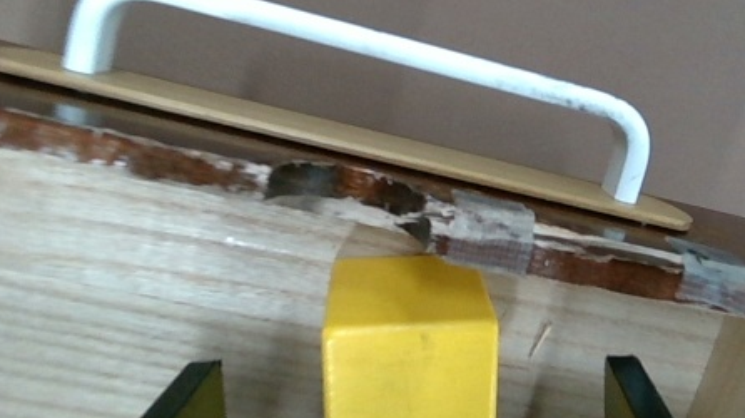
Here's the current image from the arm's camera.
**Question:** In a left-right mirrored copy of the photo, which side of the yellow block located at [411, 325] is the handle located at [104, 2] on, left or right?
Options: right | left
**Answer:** right

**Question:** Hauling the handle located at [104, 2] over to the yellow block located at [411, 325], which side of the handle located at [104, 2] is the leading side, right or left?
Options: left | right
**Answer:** right

